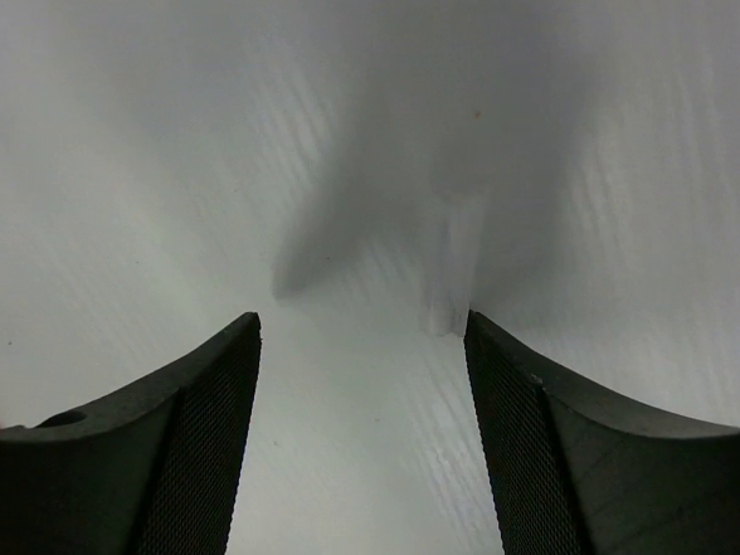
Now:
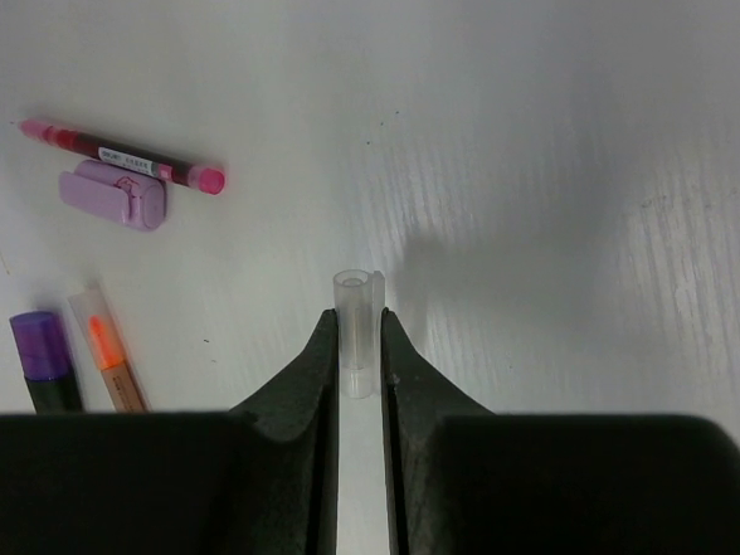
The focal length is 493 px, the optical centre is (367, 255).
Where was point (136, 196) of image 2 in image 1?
out of view
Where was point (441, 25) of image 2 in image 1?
out of view
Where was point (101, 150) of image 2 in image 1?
out of view
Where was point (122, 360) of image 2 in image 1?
out of view
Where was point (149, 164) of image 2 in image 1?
out of view
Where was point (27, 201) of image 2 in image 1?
out of view
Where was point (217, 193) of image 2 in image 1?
out of view
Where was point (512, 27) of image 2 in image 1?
out of view
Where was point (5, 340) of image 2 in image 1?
out of view
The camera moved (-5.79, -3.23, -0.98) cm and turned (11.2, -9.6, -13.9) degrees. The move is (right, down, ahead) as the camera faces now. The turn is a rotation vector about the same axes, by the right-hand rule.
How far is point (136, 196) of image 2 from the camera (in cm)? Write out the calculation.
Match in image 1: out of view, so can't triangulate
Estimated depth ≈ 19.3 cm
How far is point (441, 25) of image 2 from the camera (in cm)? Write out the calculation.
Match in image 1: out of view, so can't triangulate
Estimated depth ≈ 14.3 cm
